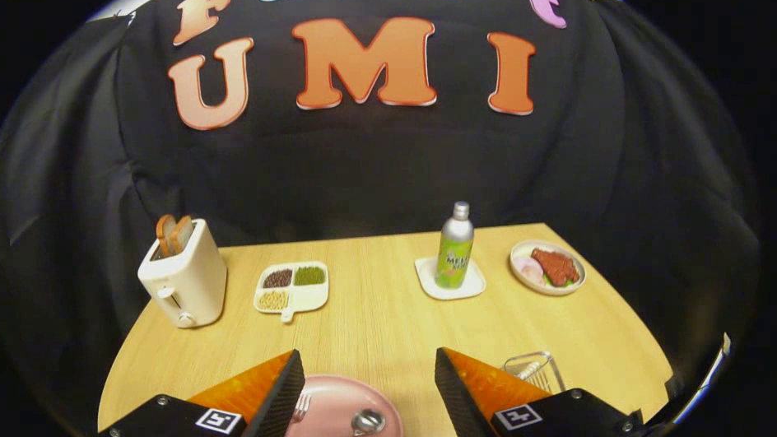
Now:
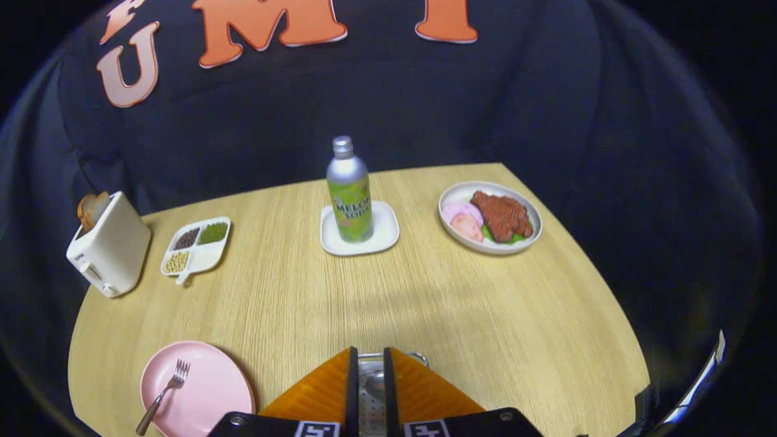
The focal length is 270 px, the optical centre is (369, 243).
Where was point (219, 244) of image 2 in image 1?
[321, 287]
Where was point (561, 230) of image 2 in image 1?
[598, 276]
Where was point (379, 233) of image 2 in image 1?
[469, 281]
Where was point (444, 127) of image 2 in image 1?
[501, 191]
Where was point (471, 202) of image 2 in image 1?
[531, 256]
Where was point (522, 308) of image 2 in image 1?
[579, 332]
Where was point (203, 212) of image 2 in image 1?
[286, 254]
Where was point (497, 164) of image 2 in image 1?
[541, 224]
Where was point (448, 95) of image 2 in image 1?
[507, 164]
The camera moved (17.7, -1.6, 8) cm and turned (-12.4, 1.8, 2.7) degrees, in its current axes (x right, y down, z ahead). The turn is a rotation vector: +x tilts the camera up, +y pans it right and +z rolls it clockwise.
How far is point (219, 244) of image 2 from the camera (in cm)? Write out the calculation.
Same point in image 1: (321, 287)
Lens distortion: too large to triangulate
Depth ~ 47.1 cm
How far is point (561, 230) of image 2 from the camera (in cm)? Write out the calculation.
Same point in image 1: (598, 276)
Lens distortion: too large to triangulate
Depth ~ 43.4 cm
